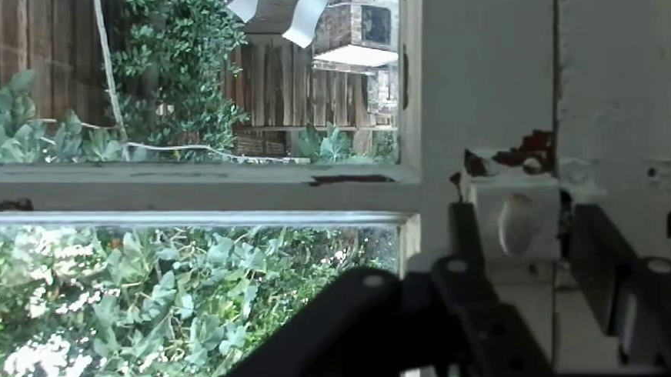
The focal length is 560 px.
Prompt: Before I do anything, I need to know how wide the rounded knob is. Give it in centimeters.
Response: 1.4

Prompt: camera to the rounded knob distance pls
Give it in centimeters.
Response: 17.6

